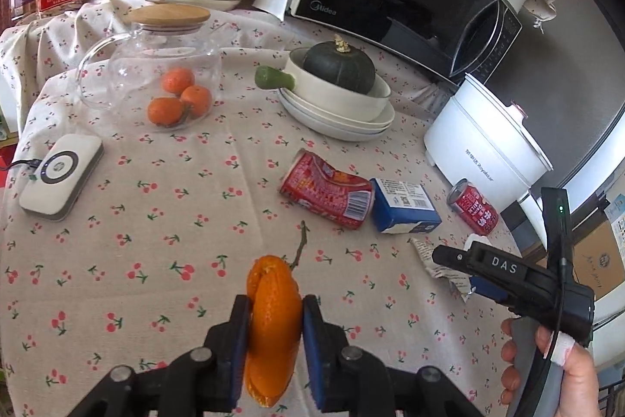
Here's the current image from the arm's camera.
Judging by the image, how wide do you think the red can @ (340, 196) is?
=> 79mm wide.
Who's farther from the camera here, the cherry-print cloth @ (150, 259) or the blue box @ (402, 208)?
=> The farther one is the blue box.
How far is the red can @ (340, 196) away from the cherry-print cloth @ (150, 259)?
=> Around 166mm, point to point.
